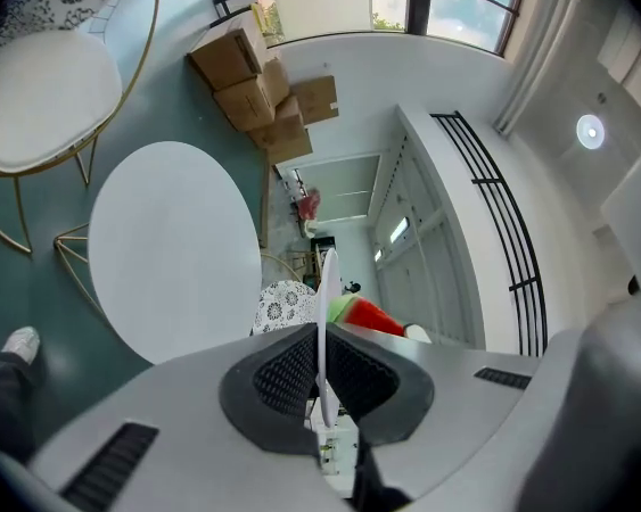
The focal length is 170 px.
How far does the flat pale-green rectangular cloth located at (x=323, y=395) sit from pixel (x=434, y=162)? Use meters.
This photo doesn't show any flat pale-green rectangular cloth.
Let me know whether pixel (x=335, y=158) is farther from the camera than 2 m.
Yes.
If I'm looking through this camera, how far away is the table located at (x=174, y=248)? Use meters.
The depth is 0.27 m.
